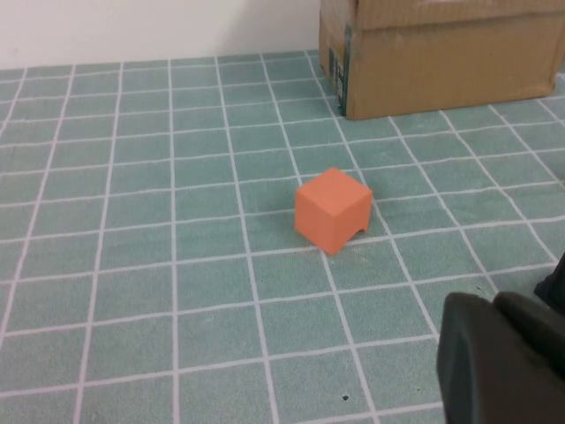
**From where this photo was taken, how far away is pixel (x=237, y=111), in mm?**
492 mm

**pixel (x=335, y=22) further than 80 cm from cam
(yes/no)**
No

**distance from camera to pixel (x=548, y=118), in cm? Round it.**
47 cm

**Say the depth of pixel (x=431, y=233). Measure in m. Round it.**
0.36 m

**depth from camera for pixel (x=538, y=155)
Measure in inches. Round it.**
17 in

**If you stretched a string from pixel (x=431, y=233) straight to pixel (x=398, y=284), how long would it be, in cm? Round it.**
5 cm

